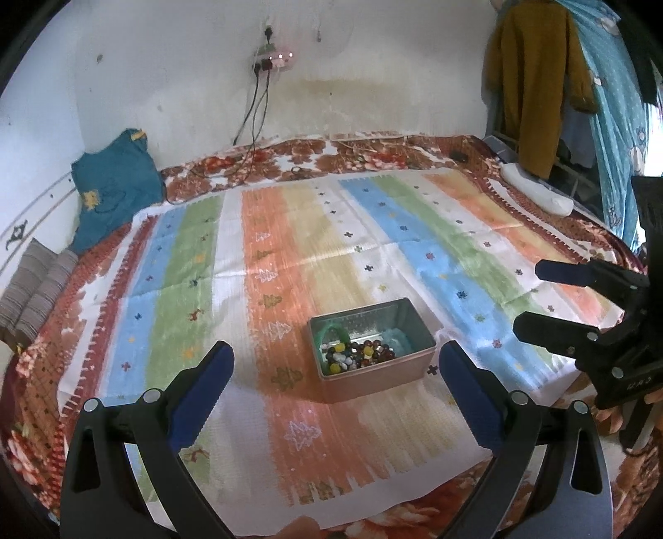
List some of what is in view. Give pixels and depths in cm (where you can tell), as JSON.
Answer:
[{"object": "metal tin", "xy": [372, 350], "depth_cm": 33.6}, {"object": "green bangle", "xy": [332, 334]}, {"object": "striped cloth", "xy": [290, 257], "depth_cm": 50.6}]

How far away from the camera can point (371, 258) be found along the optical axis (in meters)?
0.50

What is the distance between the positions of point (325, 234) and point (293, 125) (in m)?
0.70

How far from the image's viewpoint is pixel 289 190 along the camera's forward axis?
0.75m

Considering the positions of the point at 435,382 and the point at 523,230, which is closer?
the point at 435,382

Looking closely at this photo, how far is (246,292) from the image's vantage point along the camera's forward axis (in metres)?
0.43

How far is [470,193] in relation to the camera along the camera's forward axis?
0.79 metres

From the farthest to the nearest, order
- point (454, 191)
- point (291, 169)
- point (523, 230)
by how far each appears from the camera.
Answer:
point (291, 169) > point (454, 191) > point (523, 230)

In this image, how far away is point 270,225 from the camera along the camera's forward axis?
1.953 feet

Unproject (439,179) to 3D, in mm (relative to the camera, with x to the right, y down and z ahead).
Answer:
(395, -359, 869)

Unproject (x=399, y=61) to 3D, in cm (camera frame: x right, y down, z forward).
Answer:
(29.2, -96.8, 84.0)

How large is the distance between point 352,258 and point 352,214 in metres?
0.18

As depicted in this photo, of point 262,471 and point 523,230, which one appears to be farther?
point 523,230

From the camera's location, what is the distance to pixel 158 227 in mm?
614

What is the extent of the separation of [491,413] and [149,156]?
1.28 m

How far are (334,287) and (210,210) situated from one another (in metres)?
0.47

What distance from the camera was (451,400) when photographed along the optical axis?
0.896 feet

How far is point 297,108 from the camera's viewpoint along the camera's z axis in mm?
921
